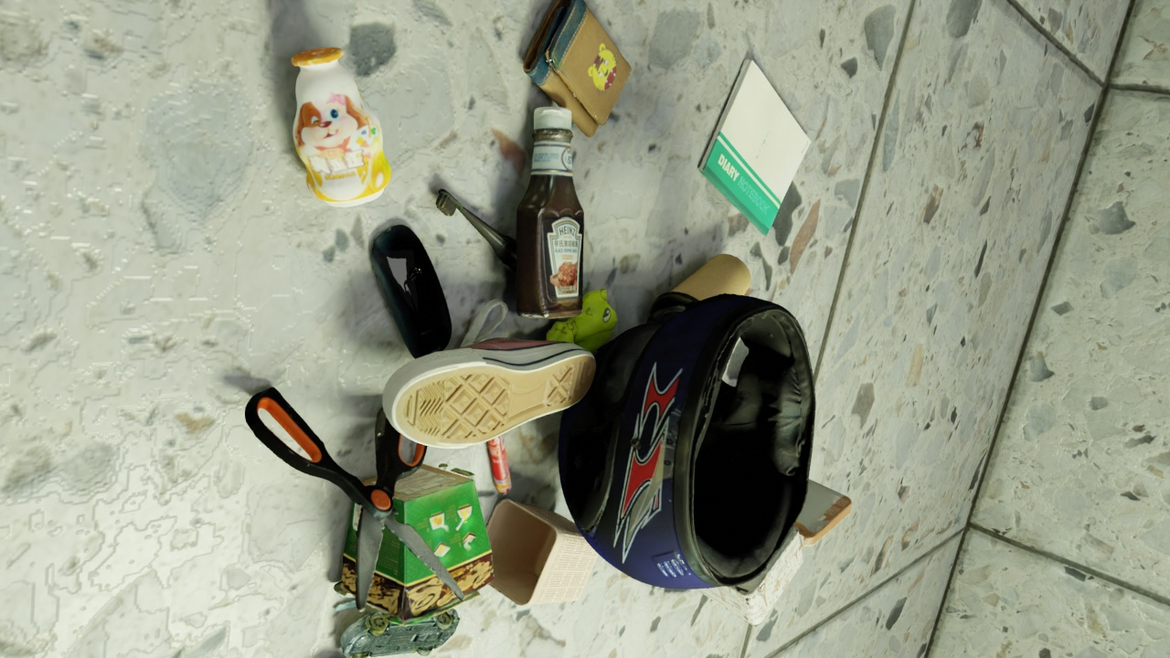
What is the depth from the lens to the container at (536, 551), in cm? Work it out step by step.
Edge pixels: (492, 553), (596, 553)
Actual size parallel to the image plane ≈ 11.6 cm
Size in the image = 596 - 492 = 104 px
Focal length ≈ 840 px
Distance = focal length × actual size / size in the image = 840 × 11.6 / 104 = 93.7 cm
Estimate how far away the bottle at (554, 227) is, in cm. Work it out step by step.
Edge pixels: (550, 107), (549, 320)
Actual size parallel to the image plane ≈ 20.2 cm
Size in the image = √((550 - 549)² + (320 - 107)²) = 213 px
Distance = focal length × actual size / size in the image = 840 × 20.2 / 213 = 79.7 cm
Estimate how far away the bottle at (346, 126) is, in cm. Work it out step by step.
Edge pixels: (315, 49), (355, 206)
Actual size parallel to the image plane ≈ 11.8 cm
Size in the image = √((355 - 315)² + (206 - 49)²) = 162 px
Distance = focal length × actual size / size in the image = 840 × 11.8 / 162 = 61.2 cm
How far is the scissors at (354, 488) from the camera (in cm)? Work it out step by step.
Edge pixels: (250, 399), (463, 599)
Actual size parallel to the image plane ≈ 23.5 cm
Size in the image = √((463 - 250)² + (599 - 399)²) = 292 px
Distance = focal length × actual size / size in the image = 840 × 23.5 / 292 = 67.6 cm
